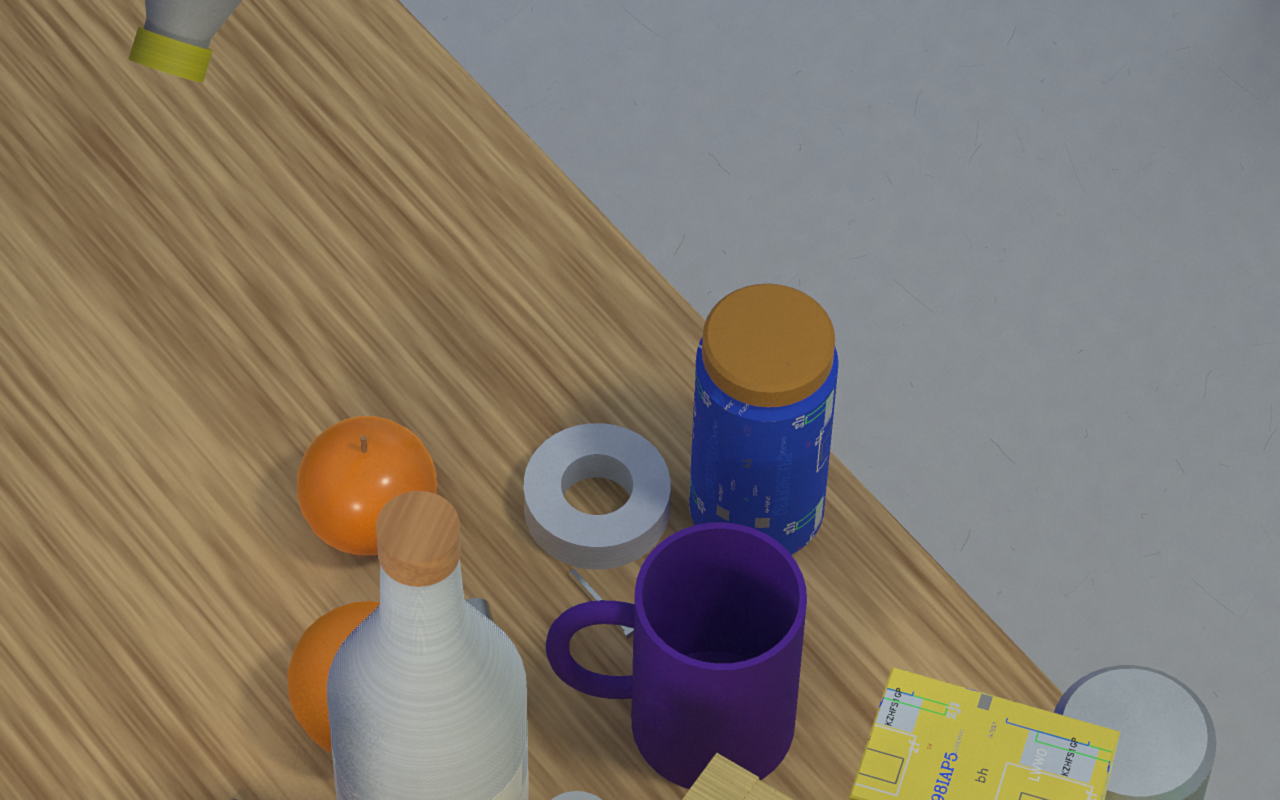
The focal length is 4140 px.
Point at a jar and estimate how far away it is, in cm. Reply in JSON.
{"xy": [764, 413], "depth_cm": 172.3}
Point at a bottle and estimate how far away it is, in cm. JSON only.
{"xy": [426, 676], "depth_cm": 152.6}
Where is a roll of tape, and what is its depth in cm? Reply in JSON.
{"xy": [589, 531], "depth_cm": 180.8}
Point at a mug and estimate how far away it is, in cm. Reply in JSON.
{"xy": [709, 619], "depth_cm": 177.1}
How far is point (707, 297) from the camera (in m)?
2.780
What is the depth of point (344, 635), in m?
1.728
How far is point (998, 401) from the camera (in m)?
2.737
